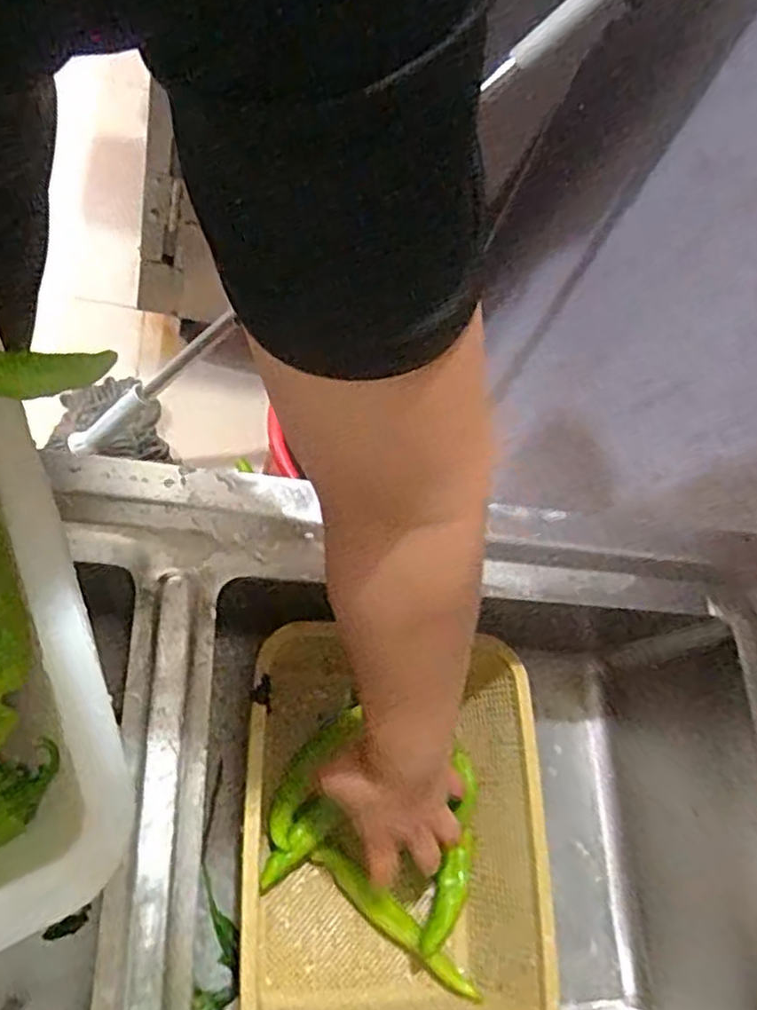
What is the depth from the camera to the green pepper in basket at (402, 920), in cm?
54.9
